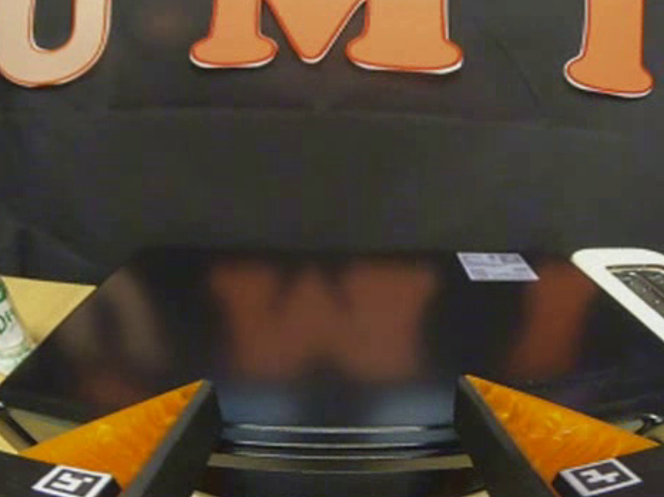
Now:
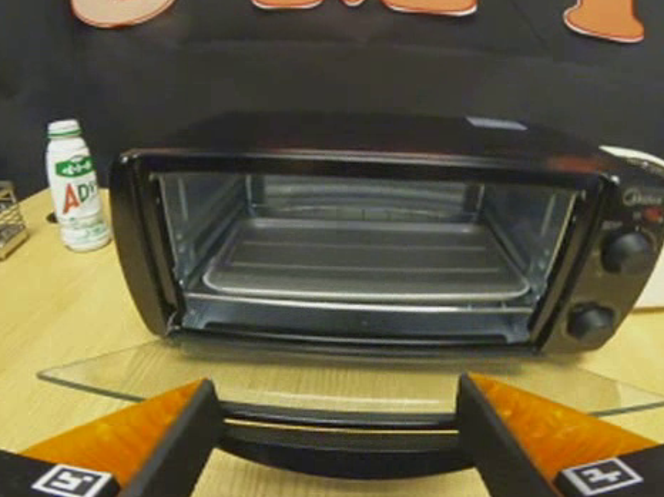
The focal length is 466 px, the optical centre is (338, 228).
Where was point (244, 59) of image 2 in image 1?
[184, 127]
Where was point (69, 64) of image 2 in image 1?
[0, 127]
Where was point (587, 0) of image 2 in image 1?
[592, 48]
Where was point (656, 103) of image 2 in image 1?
[661, 165]
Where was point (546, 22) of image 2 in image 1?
[543, 76]
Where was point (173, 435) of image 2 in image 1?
on the gripper
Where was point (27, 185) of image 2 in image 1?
out of view
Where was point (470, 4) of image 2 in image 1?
[455, 59]
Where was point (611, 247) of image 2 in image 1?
hidden
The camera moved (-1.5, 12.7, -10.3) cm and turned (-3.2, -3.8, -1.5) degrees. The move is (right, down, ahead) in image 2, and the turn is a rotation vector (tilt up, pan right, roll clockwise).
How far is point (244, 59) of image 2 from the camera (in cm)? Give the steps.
Same point in image 1: (184, 127)
Lens distortion: too large to triangulate
Depth ≈ 76.1 cm
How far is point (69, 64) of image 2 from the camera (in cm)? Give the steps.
Same point in image 1: (0, 127)
Lens distortion: too large to triangulate
Depth ≈ 79.7 cm
